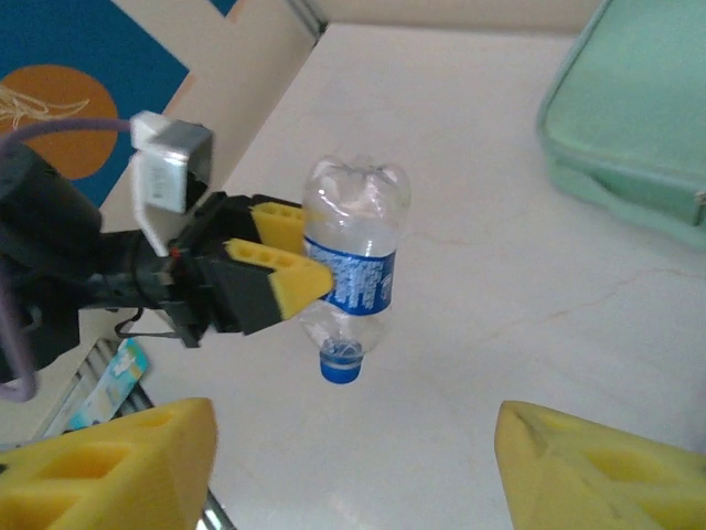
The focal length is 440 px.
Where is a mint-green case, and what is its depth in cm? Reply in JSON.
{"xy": [621, 124], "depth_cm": 35.6}
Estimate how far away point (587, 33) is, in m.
0.40
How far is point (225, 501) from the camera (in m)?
0.52
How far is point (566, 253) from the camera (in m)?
0.43
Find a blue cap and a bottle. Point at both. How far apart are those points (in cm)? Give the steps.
Blue cap: at (342, 356), depth ≈ 28.5 cm
Bottle: at (356, 203), depth ≈ 23.9 cm
Offset in the image plane ≈ 9.4 cm
Depth offset = 28.5 − 23.9 = 4.6 cm
Distance = √(offset in the image plane² + depth offset²) = √(9.4² + 4.6²) = 10.5 cm
